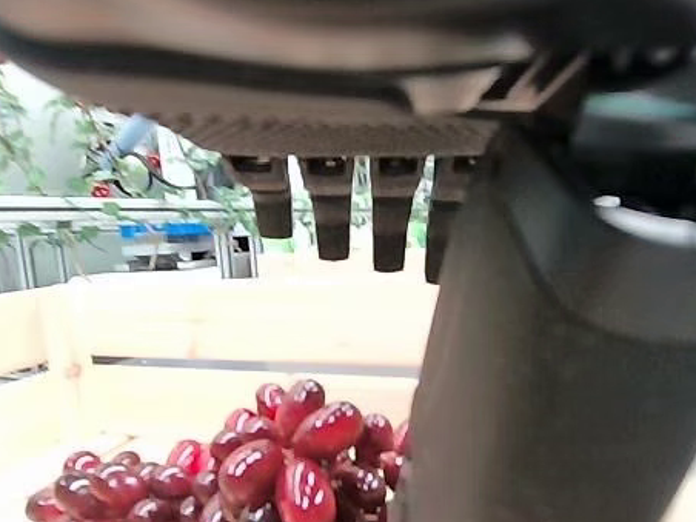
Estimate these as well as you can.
depth of the point at (535, 128): 0.060 m
camera-to-point at (358, 136) distance: 0.071 m
the point at (168, 362) ↔ the point at (358, 136) distance: 0.332 m
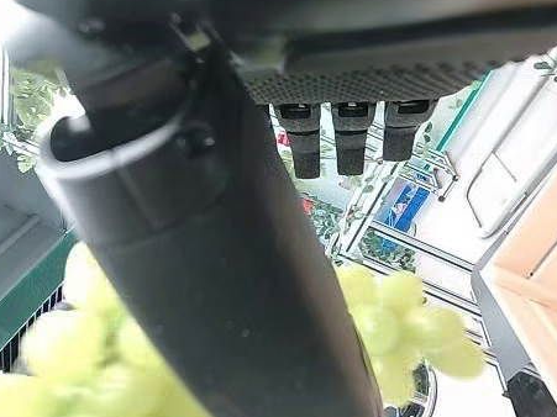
depth of the point at (96, 84): 0.054 m
camera-to-point at (368, 5) distance: 0.047 m
the point at (487, 273) ↔ the point at (368, 5) distance: 0.583 m
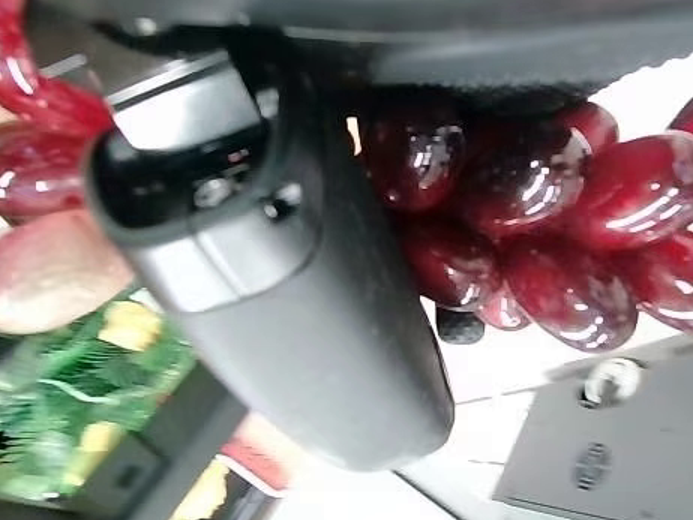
depth of the point at (327, 146): 0.064 m
camera-to-point at (242, 279) distance: 0.061 m
the point at (321, 249) ↔ the point at (281, 349) distance: 0.019 m
